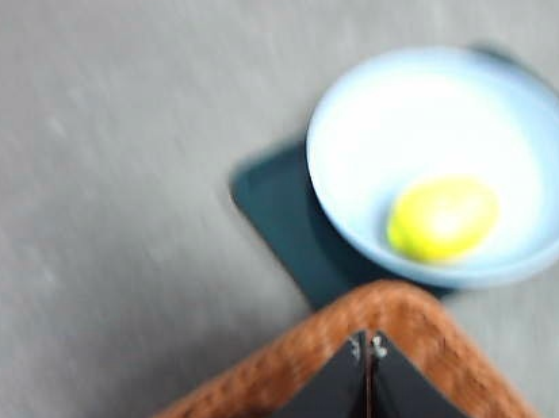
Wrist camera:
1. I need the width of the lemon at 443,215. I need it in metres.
0.072 m
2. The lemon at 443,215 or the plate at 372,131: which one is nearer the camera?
the lemon
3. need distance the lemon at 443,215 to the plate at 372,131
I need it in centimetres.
12.8 cm
